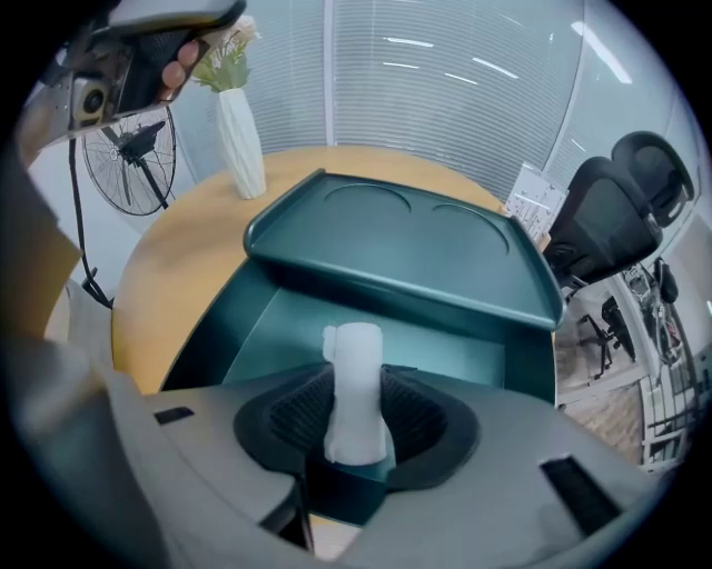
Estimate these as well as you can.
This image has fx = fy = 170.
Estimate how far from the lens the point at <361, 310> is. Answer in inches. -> Approximately 6.0 in.
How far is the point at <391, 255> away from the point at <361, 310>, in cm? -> About 6.2 cm, straight-line.
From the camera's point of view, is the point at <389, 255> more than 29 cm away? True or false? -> False
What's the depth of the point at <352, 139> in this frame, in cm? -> Estimated at 67.0 cm.
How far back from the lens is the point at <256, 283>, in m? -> It's 0.130 m away.
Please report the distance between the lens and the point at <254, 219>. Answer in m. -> Depth: 0.111 m.
